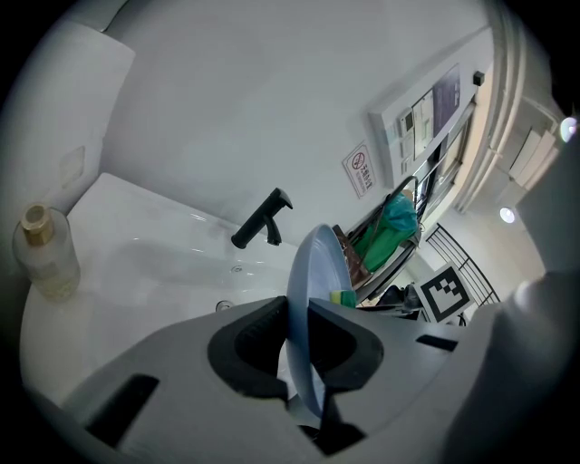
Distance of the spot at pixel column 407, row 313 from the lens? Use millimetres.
128
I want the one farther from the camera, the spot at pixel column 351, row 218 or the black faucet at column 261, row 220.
spot at pixel column 351, row 218
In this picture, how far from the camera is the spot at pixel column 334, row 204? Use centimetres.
55.8
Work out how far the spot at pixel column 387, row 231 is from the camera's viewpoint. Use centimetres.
73.8
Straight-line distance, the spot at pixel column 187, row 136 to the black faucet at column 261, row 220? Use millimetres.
246
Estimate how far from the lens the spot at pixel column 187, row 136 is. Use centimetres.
20.7
